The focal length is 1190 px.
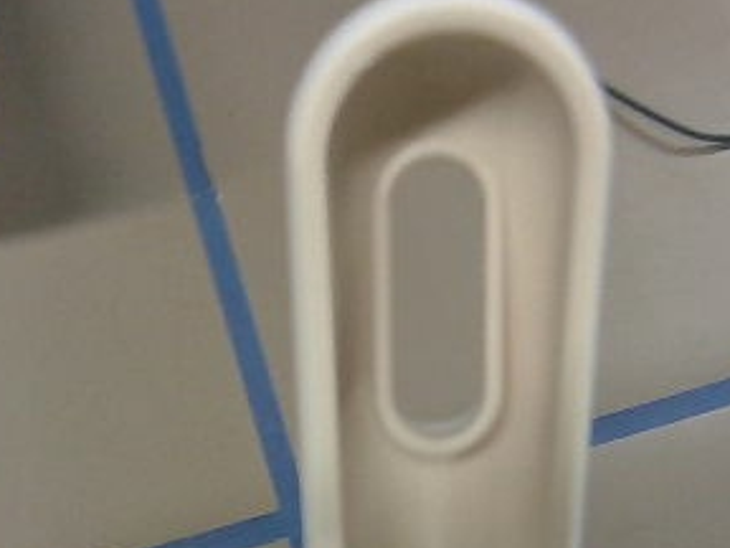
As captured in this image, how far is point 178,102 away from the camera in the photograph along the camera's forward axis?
0.471 m

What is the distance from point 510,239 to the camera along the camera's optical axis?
0.139 metres

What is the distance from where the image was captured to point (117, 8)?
0.476 meters

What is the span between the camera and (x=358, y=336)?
5.49 inches

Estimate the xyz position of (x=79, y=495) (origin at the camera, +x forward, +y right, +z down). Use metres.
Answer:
(0.412, -0.101, 0.078)

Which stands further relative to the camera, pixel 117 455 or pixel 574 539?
pixel 117 455

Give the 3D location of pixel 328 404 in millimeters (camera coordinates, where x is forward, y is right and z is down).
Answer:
(130, -4, 14)

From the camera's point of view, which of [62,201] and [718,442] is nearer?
[62,201]

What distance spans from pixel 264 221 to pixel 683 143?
0.665ft

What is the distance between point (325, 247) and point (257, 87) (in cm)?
36.6

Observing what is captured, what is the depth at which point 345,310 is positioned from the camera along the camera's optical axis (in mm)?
137

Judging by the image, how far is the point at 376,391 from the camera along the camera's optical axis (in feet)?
0.471

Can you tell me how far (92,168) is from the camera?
452mm

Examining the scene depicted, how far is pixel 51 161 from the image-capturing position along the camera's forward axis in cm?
44.7

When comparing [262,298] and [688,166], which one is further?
[688,166]

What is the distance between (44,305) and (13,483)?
0.215 ft

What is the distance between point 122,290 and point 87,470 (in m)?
0.069
